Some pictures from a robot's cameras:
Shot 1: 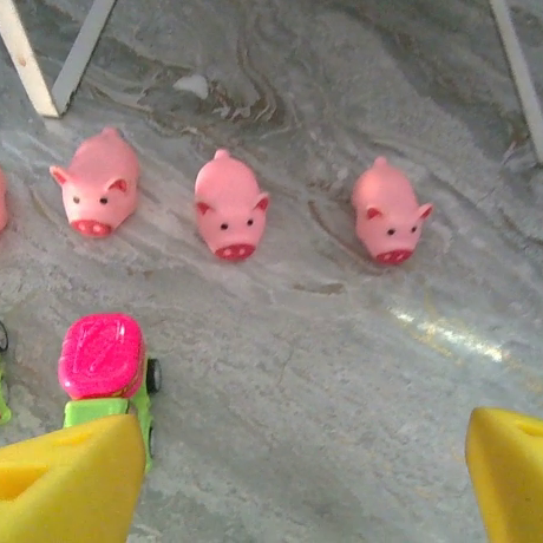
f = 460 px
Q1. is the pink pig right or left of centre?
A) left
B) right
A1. A)

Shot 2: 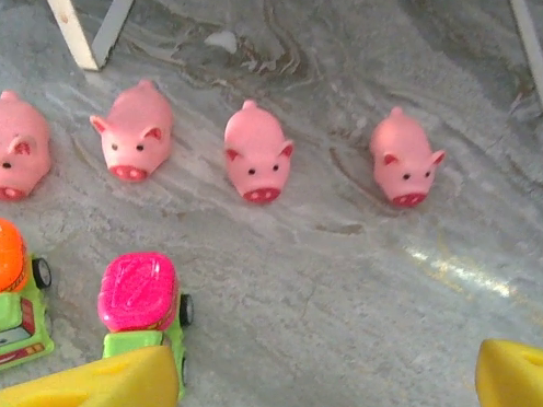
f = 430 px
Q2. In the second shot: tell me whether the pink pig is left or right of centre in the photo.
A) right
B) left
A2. B)

